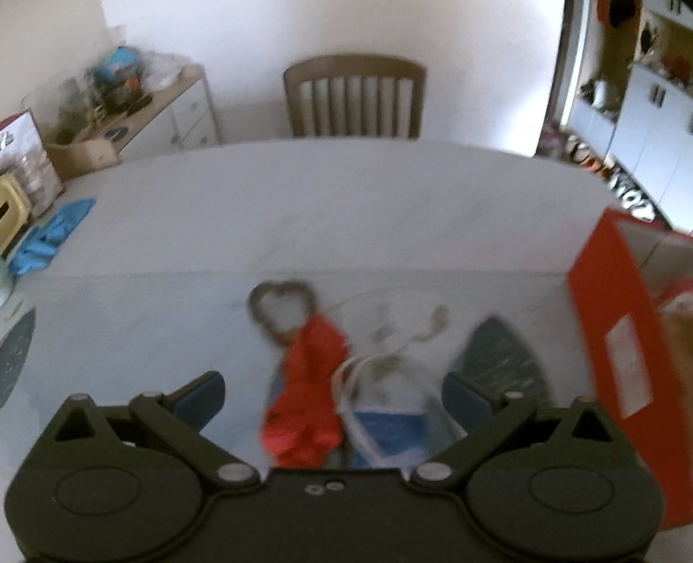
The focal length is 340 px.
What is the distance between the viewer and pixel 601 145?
1.82 meters

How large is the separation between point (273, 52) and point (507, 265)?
3.187ft

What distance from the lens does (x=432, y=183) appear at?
1.366 feet

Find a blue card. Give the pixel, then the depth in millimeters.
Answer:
(388, 422), 199 millimeters

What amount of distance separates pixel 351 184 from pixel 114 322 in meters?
0.32

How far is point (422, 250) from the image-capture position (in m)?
0.34

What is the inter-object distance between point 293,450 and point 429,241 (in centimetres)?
24.6

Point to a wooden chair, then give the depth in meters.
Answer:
(354,96), 0.938 meters

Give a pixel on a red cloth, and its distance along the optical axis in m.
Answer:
[307, 385], 0.215 m

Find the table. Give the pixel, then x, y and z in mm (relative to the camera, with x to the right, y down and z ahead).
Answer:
(343, 206), at (-3, -87, 385)

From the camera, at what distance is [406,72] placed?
84.1 cm

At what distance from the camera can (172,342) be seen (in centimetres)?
27.3

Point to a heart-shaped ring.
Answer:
(280,305)

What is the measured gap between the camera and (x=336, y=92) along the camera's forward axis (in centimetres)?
92.0

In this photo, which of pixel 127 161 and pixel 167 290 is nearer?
pixel 167 290

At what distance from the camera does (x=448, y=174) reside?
1.412ft

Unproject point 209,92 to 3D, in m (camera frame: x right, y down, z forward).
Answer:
(-0.456, -0.649, 0.948)

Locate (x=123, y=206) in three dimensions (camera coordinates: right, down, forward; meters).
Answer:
(-0.336, -0.119, 0.423)

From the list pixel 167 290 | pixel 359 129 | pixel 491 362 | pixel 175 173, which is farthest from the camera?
pixel 359 129

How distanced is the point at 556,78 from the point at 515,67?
6.292 ft

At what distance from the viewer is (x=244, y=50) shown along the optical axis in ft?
2.79

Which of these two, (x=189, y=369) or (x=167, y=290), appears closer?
(x=189, y=369)
